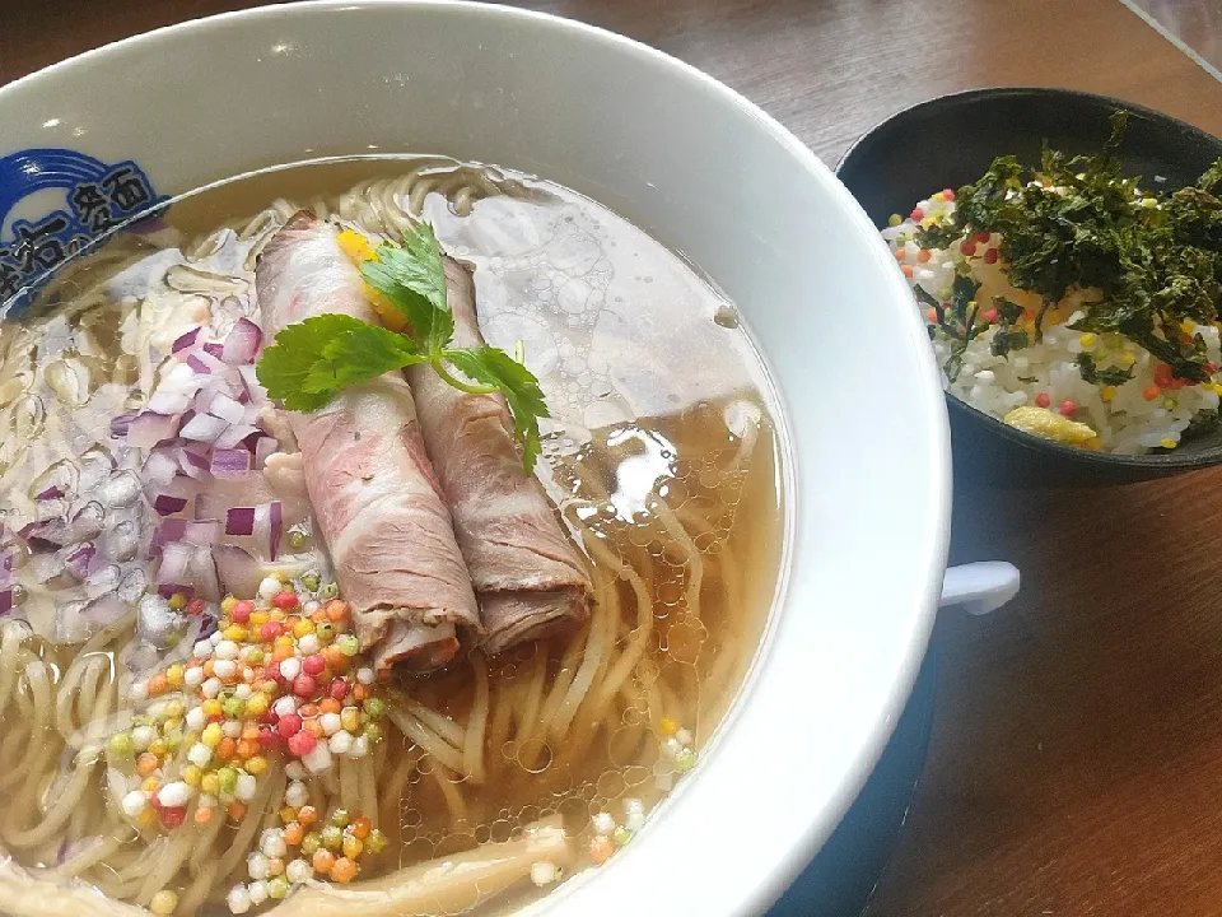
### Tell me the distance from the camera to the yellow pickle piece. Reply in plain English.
Estimated at 0.317 m.

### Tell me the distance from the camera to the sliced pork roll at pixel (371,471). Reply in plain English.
Roughly 0.290 m from the viewpoint.

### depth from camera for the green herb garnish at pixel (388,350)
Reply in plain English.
I'd say 0.294 m.

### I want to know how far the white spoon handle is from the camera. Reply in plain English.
0.284 m, roughly.

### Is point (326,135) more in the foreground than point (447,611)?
No

